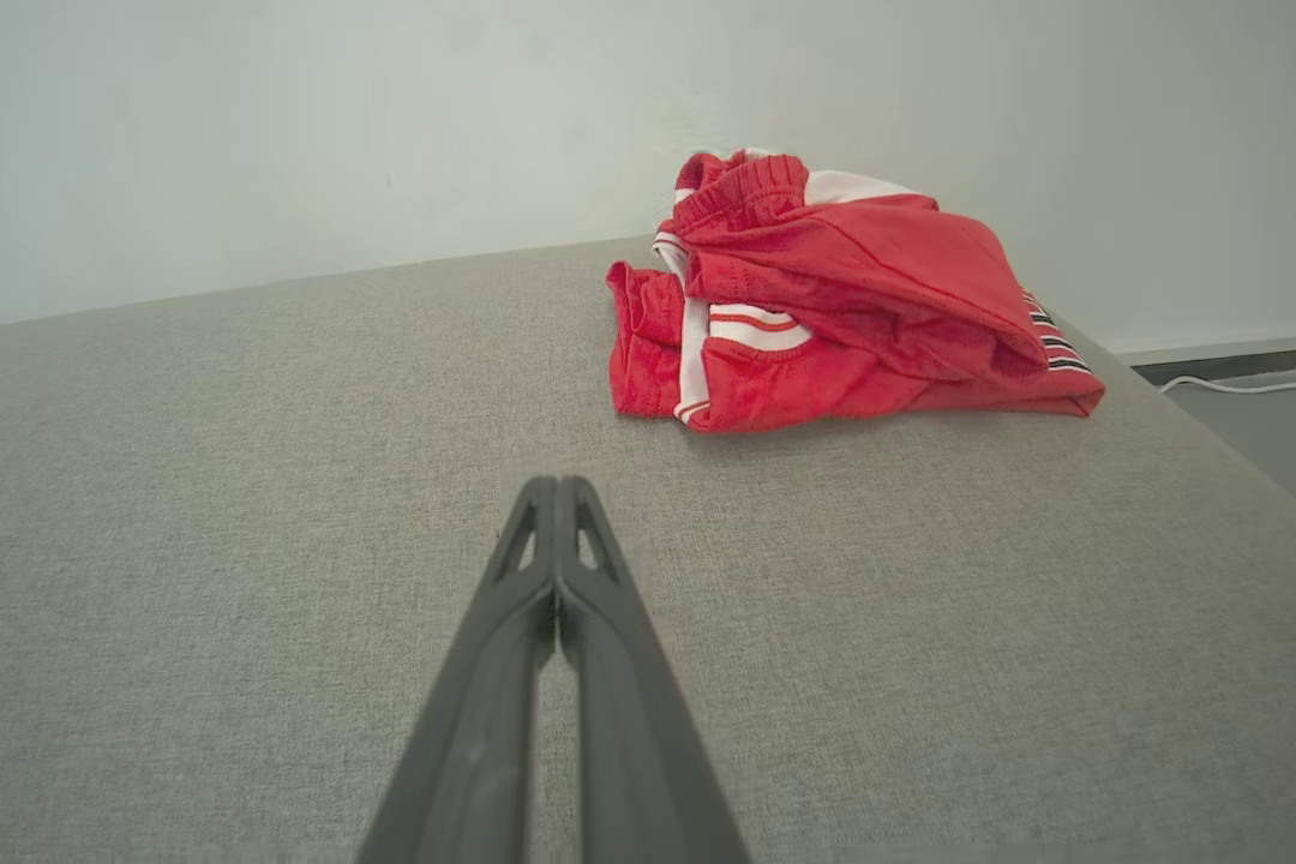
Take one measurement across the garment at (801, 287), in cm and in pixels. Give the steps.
Actual size ≈ 18.0 cm
Edges: (614, 296), (1015, 278)
Size in pixels = √((1015 - 614)² + (296 - 278)²) = 401 px
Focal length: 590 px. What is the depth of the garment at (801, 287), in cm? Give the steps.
Depth = focal length · actual size / size in pixels = 590 · 18.0 / 401 = 26.5 cm
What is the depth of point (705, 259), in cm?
26.2
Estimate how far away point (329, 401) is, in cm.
29.8
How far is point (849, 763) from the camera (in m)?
0.169
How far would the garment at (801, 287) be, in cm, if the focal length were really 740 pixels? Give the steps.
Depth = focal length · actual size / size in pixels = 740 · 18.0 / 401 = 33.2 cm
